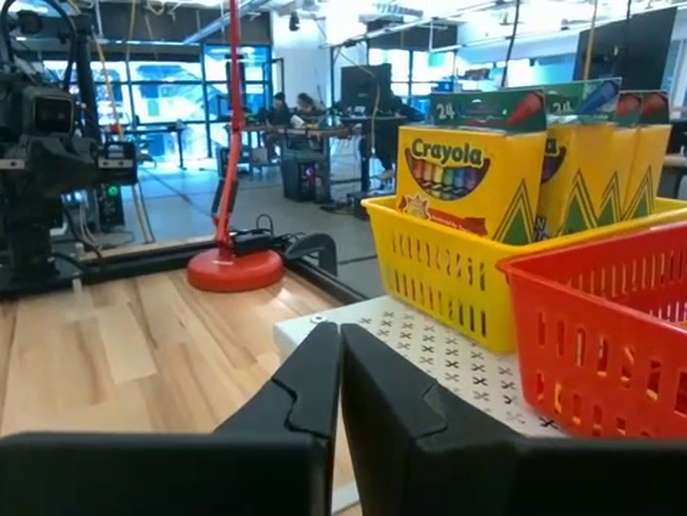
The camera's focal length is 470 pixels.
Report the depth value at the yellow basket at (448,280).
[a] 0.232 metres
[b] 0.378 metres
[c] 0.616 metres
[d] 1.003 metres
a
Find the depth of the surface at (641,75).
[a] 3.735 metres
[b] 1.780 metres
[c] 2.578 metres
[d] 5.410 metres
c
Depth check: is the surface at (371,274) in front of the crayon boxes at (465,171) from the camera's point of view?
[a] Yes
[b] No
b
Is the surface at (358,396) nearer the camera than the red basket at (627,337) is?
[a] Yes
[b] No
a
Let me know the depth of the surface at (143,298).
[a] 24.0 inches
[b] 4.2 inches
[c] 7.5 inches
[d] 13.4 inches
a
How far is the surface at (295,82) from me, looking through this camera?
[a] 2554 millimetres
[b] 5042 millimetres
b
